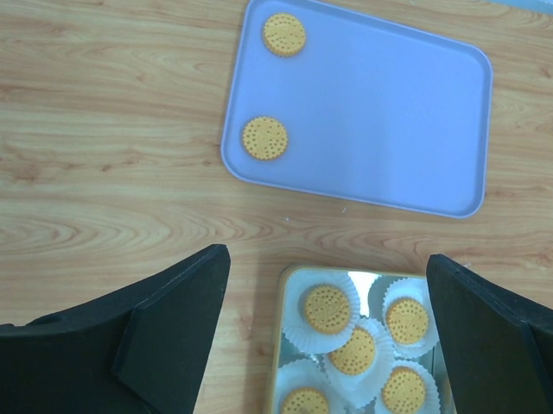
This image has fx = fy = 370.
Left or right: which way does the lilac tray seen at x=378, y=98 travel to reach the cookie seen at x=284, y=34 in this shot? left
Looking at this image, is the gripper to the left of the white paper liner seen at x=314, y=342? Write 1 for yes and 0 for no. 0
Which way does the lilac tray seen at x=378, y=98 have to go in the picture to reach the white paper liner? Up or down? down
